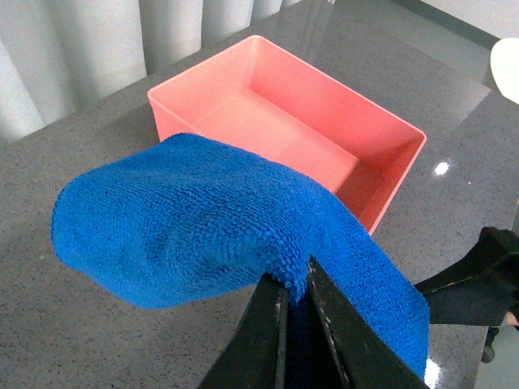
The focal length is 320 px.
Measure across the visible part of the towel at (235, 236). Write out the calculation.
Physical size ≈ 17.3 cm
Edges: (60, 193), (408, 280)
Size in the image = √((408 - 60)² + (280 - 193)²) = 359 px
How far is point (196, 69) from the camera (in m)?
0.46
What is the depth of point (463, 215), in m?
0.54
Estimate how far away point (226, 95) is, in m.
0.57
